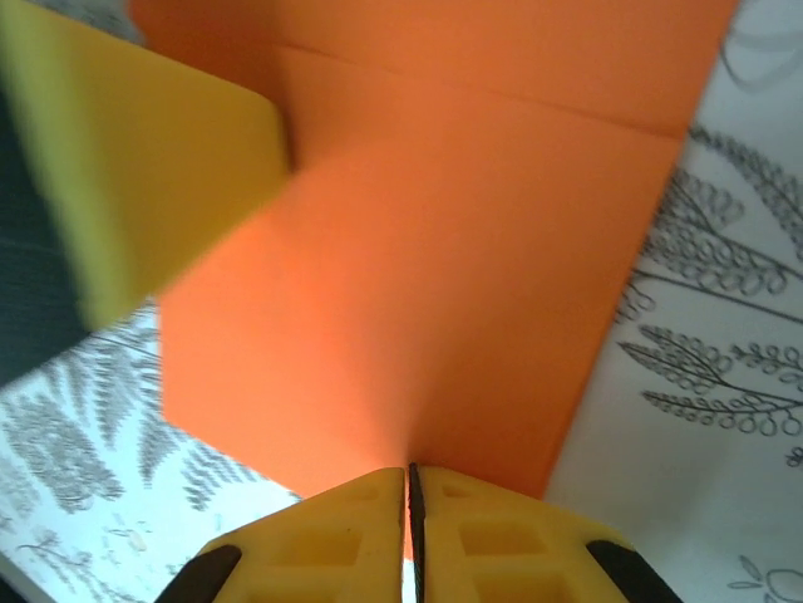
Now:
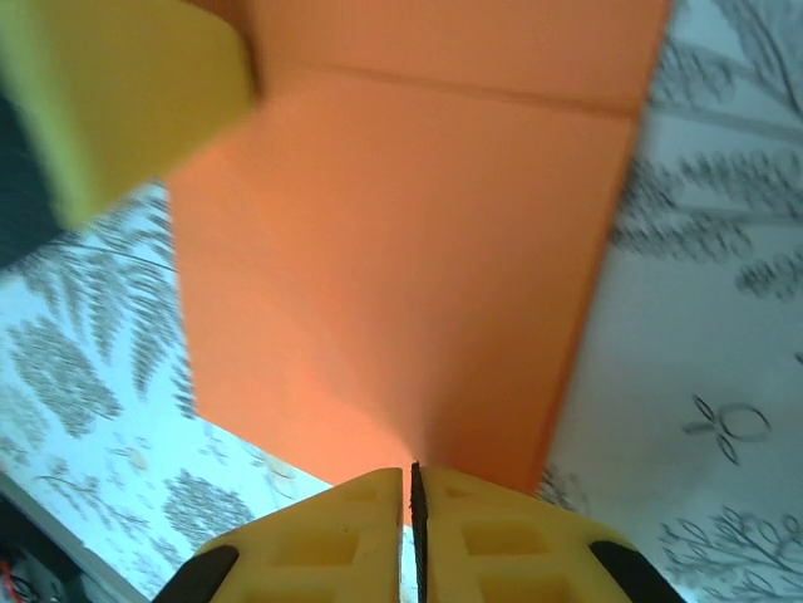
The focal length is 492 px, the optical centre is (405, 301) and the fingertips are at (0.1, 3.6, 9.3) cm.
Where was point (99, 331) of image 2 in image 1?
[104, 416]
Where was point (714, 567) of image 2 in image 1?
out of view
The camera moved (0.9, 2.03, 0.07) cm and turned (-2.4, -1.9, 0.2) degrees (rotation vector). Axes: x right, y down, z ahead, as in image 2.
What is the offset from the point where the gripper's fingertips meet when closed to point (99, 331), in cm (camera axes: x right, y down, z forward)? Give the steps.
In image 1: (104, 416)
Lens distortion: small
With the camera's turn undone = (104, 416) rotated by (2.4, 1.9, -0.2) degrees = (129, 393)
Parallax in y = 393 - 331 = 62 px
Pixels from centre = 393 - 301 = 92 px
Depth = (focal length · move down - pixels from centre · move ahead) / parallax = (492 · 2.03 - 92 · 0.07) / 62 = (998.76 - 6.44) / 62 = 992.32 / 62 = 16.0 cm
Right of the camera ≈ -10.1 cm
Down from the camera ≈ 1.0 cm
Offset = (right, down, depth) - fingertips = (-10.1, 1.0, 16.0) - (0.1, 3.6, 9.3) = (-10.2, -2.6, 6.7) cm
Between the fingers? no
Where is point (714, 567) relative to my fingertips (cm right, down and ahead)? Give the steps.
In image 1: out of view, so can't triangulate
Depth by eye ≈ 7.8 cm
Right of the camera = (x - centre x) · depth / focal length = (714 - 405) · 7.8 / 492 = 4.9 cm
Down from the camera = (y - centre y) · depth / focal length = (567 - 301) · 7.8 / 492 = 4.2 cm
Offset = (right, down, depth) - fingertips = (4.9, 4.2, 7.8) - (0.1, 3.6, 9.3) = (4.8, 0.6, -1.5) cm
Between the fingers? maybe
